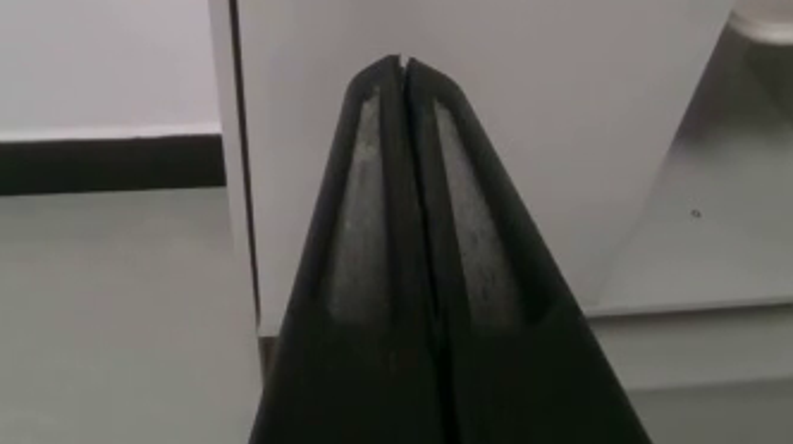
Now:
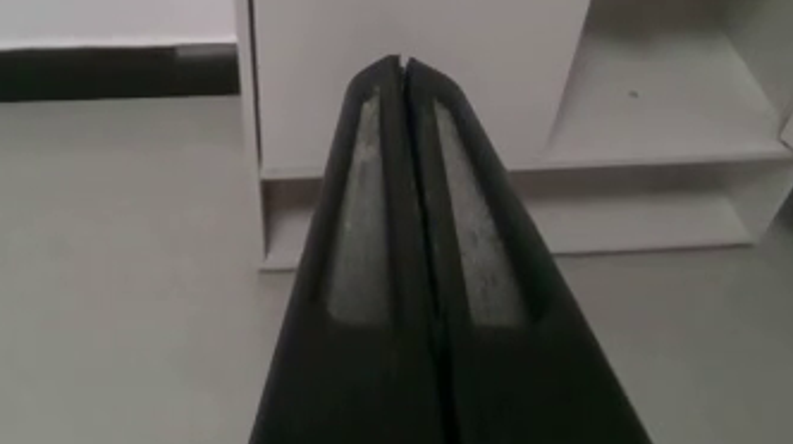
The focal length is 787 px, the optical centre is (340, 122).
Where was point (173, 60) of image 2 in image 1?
[158, 154]
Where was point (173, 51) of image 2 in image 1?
[157, 144]
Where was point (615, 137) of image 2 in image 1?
[678, 273]
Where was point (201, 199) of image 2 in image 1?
[189, 324]
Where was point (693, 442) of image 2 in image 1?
out of view
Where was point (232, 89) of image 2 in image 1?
[226, 183]
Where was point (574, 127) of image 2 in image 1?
[629, 260]
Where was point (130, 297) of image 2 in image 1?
out of view
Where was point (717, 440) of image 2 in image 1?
out of view
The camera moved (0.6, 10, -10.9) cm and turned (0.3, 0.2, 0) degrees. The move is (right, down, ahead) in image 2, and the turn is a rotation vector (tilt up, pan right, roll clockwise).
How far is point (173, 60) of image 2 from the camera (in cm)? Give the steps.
Same point in image 1: (158, 154)
Lens distortion: small
With the camera's turn undone = (158, 154) rotated by (-0.3, -0.2, 0) degrees = (155, 158)
Disparity in y = 158 - 60 = 98 px
Pixels from centre = 158 - 122 = 36 px
Depth = (focal length * move down - pixels from centre * move ahead) / disparity = (787 * 10 - 36 * (-10.9)) / 98 = (7870 - (-392.4)) / 98 = 8262.4 / 98 = 84.3 cm
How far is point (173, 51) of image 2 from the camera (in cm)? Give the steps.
Same point in image 1: (157, 144)
Lens distortion: small
With the camera's turn undone = (157, 144) rotated by (-0.3, -0.2, 0) degrees = (154, 148)
Disparity in y = 148 - 51 = 97 px
Pixels from centre = 148 - 122 = 26 px
Depth = (focal length * move down - pixels from centre * move ahead) / disparity = (787 * 10 - 26 * (-10.9)) / 97 = (7870 - (-283.4)) / 97 = 8153.4 / 97 = 84.1 cm
